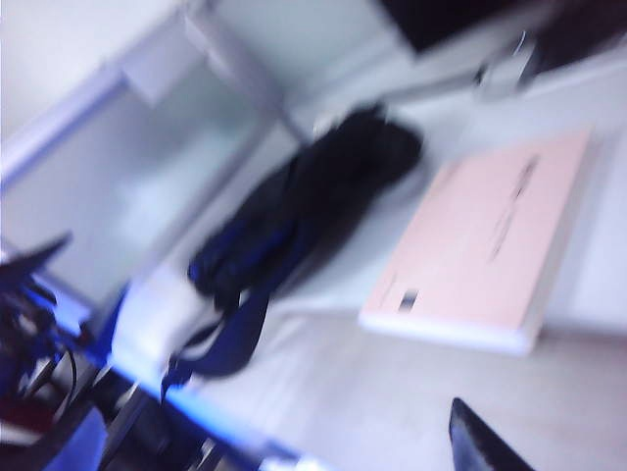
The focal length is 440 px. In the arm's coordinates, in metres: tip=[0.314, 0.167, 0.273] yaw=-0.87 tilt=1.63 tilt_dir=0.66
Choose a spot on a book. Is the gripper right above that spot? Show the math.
Book: at (485, 240)
Where the gripper would land: below the picture
Gap right in the picture ~ 0.048 m
Gap up in the picture ~ 0.269 m
Picture right, in the arm's axes = (cos(yaw), sin(yaw)) = (cos(-0.87), sin(-0.87)) = (0.645, -0.764)
Picture up, in the arm's axes = (-sin(yaw), cos(yaw)) = (0.764, 0.645)
Move = gap right * picture right + gap up * picture up = 0.048 * (0.645, -0.764) + 0.269 * (0.764, 0.645) = (0.236, 0.137) m
Target = tip + move = (0.314, 0.167) + (0.236, 0.137) = (0.550, 0.304) m
Distance to move = sqrt(0.236**2 + 0.137**2) = 0.273 m
Lined up (within 0.02 m)? 0.273 >= 0.02, so no
